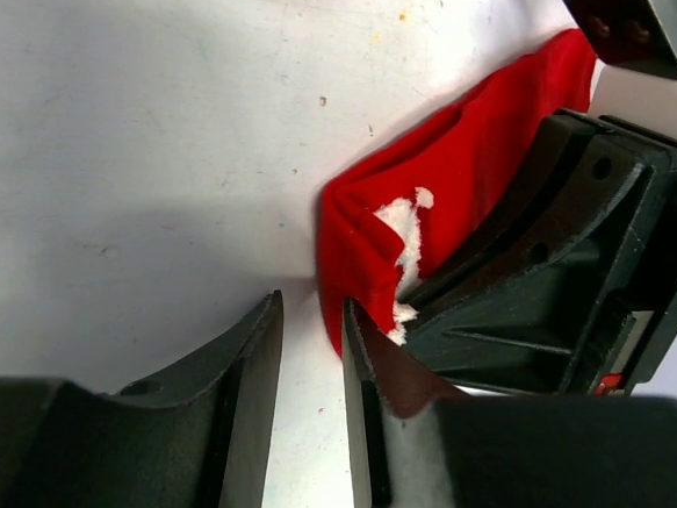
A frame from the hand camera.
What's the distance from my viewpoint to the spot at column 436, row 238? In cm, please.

18.1 centimetres.

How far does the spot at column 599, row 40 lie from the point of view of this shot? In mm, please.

165 millimetres.

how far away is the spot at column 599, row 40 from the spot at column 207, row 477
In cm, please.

18.7 centimetres.

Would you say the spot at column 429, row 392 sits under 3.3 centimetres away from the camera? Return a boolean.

False

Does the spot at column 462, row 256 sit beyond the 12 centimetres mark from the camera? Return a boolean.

True

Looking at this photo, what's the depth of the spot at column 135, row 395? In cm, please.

6.7 centimetres.

